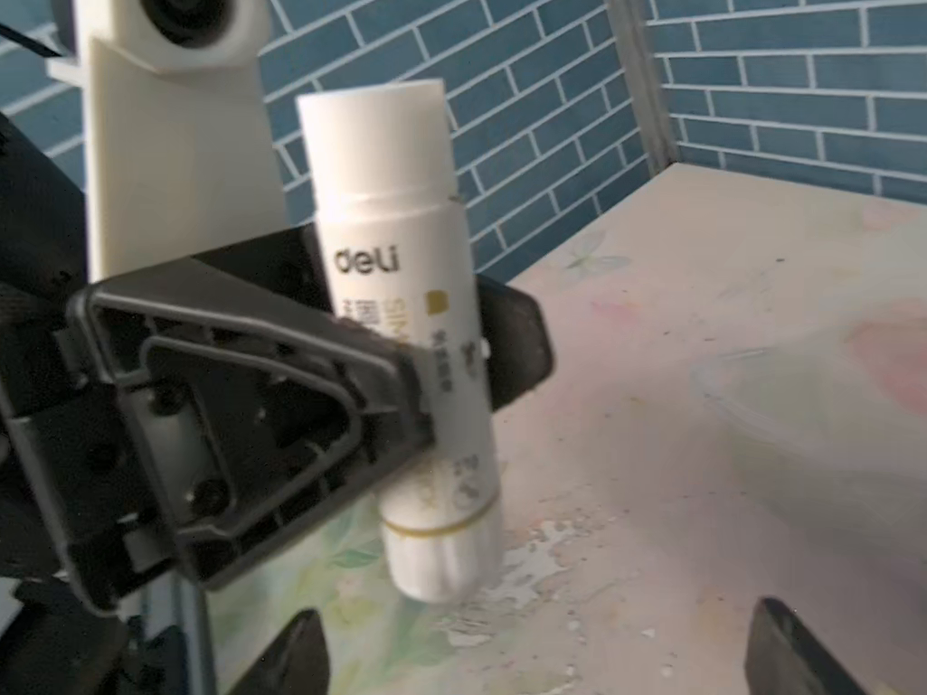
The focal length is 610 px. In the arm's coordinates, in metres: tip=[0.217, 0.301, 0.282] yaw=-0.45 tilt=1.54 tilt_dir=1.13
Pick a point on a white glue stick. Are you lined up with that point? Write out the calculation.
White glue stick: pixel (391, 212)
Spot straight below the gripper: below the image
Offset right in the image ≈ -0.001 m
Offset up in the image ≈ 0.033 m
Image right, in the arm's axes = (cos(yaw), sin(yaw)) = (cos(-0.45), sin(-0.45)) = (0.900, -0.435)
Image up, in the arm's axes = (-sin(yaw), cos(yaw)) = (0.435, 0.900)
Move = offset right · image right + offset up · image up = -0.001 · (0.900, -0.435) + 0.033 · (0.435, 0.900) = (0.013, 0.030) m
Goal = tip + move = (0.217, 0.301) + (0.013, 0.030) = (0.230, 0.331) m
Length of the move = √(0.013² + 0.030²) = 0.033 m
Lined up (within 0.02 m)? 0.033 ≥ 0.02, so no
